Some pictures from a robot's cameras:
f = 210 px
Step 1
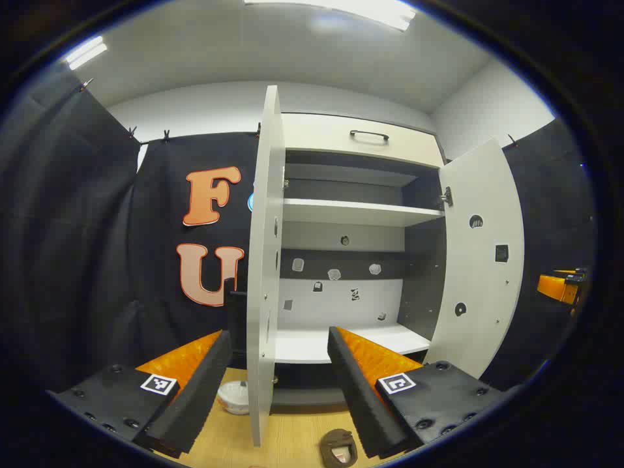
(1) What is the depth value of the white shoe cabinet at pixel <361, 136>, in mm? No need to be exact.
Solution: 545
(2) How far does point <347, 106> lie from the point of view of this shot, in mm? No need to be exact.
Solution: 1651
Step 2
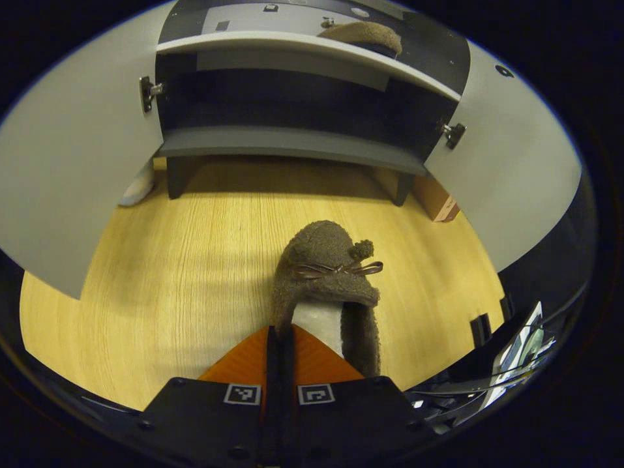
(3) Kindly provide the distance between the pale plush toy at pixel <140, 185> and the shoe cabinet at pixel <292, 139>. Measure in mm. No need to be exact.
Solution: 283
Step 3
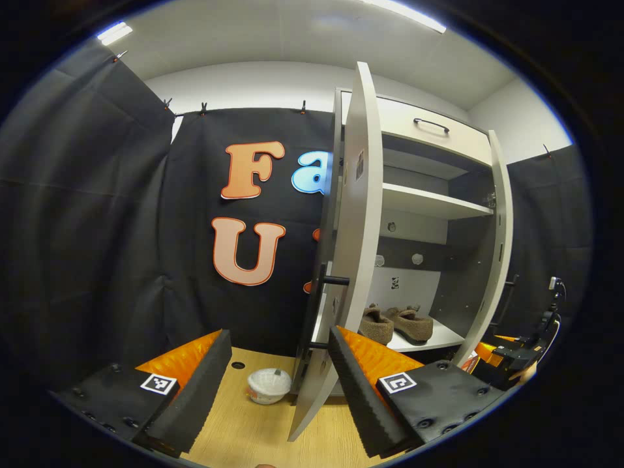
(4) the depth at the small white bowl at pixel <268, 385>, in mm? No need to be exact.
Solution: 516
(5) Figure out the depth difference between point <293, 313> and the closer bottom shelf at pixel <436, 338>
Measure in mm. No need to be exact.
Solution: 340
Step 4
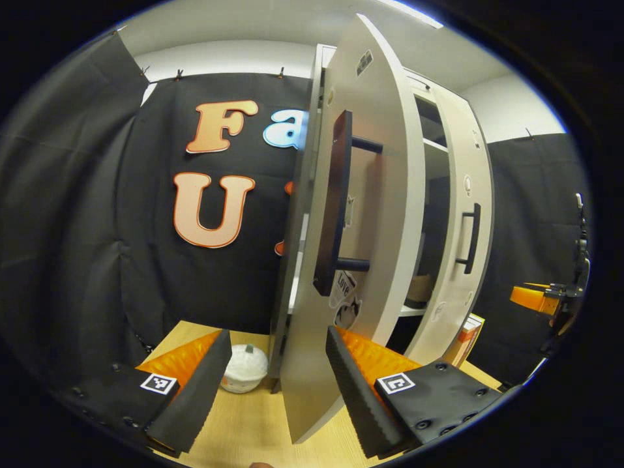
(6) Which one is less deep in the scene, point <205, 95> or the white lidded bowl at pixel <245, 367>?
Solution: white lidded bowl at pixel <245, 367>
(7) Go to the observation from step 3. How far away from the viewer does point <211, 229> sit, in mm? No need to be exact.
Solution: 824
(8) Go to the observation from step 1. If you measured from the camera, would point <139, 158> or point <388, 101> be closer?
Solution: point <139, 158>
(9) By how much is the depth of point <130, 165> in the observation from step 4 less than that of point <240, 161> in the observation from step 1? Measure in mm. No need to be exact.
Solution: 344
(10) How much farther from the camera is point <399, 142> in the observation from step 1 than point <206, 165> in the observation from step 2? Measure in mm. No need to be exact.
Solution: 149
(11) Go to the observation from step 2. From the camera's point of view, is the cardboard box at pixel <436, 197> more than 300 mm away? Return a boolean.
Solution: True
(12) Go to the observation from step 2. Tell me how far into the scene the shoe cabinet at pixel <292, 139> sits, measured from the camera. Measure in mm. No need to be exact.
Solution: 285
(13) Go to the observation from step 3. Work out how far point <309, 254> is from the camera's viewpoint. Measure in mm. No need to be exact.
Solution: 828
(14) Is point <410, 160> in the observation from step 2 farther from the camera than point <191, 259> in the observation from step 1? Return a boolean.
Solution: False
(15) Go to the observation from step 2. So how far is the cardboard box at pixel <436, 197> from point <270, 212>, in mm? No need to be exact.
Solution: 391
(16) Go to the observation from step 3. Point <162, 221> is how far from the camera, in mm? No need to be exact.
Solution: 769
